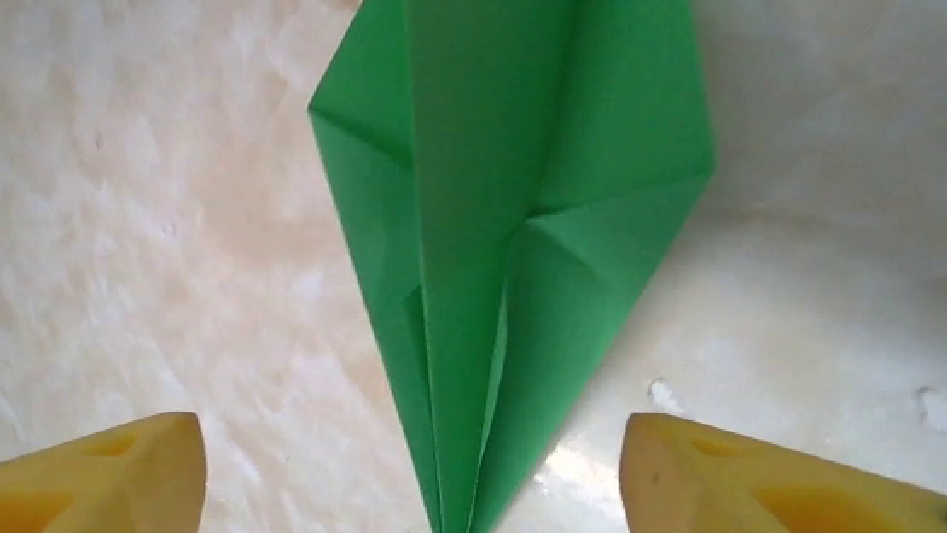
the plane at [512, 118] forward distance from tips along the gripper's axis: 0.074 m
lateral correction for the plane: 0.023 m right
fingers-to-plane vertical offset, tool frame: 0.022 m up
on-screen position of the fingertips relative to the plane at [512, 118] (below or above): below
